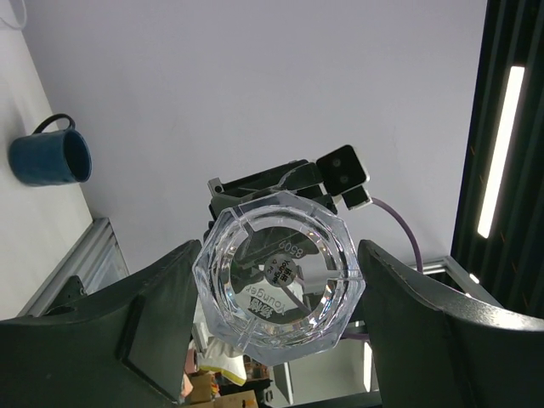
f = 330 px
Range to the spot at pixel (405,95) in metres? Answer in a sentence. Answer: The spot at pixel (405,95) sits about 0.765 m away.
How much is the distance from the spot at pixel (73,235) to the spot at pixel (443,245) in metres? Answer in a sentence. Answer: I'd say 0.958 m.
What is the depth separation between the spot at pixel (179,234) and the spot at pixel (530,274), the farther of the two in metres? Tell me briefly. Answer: About 1.370 m further away.
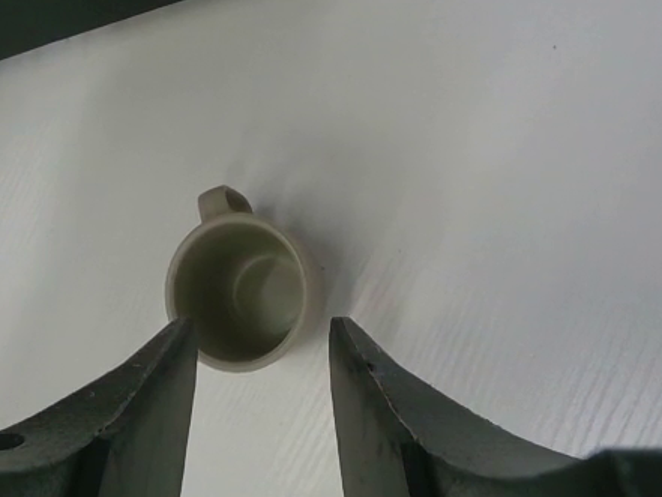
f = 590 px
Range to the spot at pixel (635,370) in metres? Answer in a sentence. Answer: The spot at pixel (635,370) sits about 0.258 m away.
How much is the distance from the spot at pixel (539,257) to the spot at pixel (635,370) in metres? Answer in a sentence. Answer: I'd say 0.060 m.
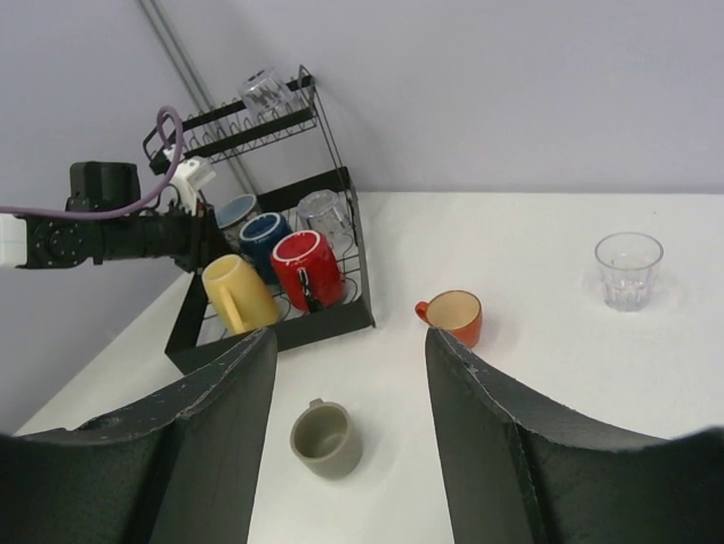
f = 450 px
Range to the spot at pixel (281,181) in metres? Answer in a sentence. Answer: The spot at pixel (281,181) sits about 1.035 m away.
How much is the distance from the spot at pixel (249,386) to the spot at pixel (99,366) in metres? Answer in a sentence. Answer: I'd say 0.779 m.
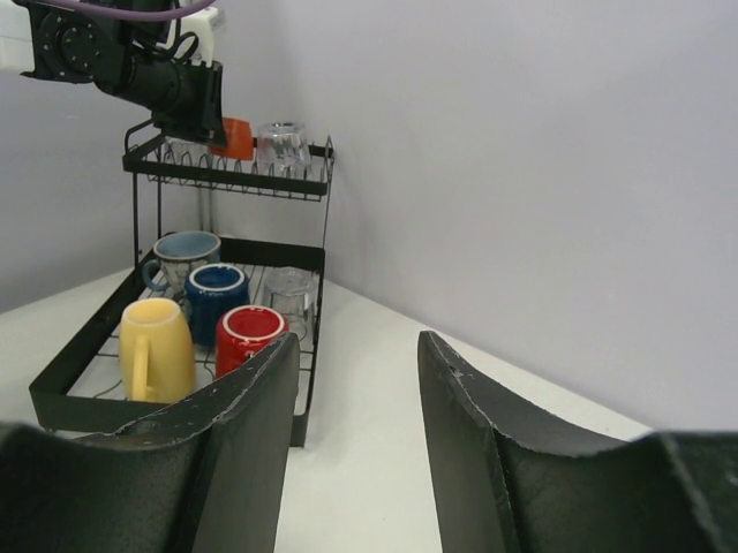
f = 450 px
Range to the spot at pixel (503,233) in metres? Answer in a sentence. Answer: The spot at pixel (503,233) sits about 0.649 m away.
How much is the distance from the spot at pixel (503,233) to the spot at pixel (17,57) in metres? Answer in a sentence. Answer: I'd say 0.566 m.
